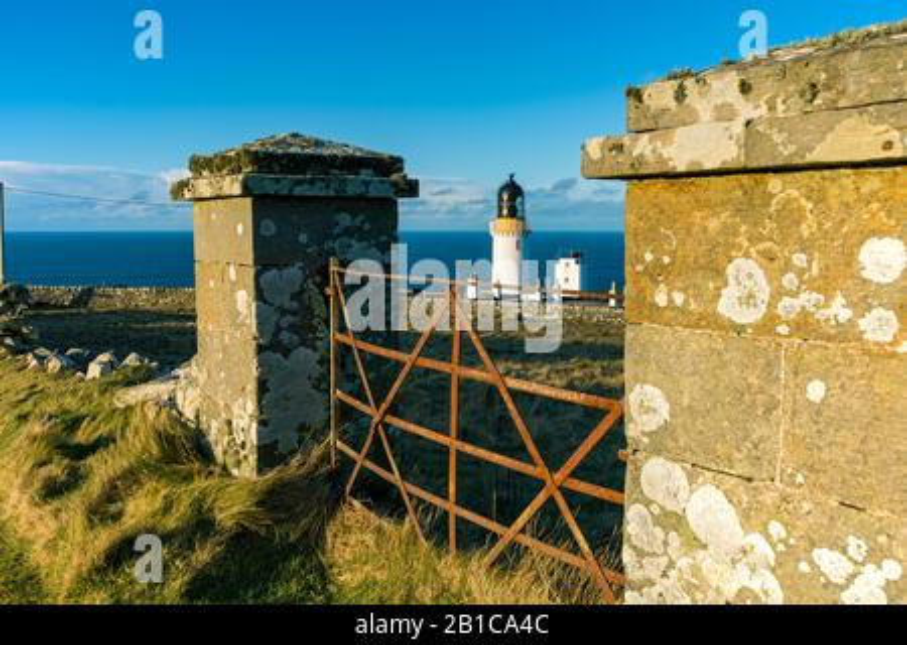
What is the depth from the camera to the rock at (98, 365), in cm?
746.1
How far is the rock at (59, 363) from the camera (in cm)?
792.6
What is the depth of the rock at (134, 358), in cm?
793.0
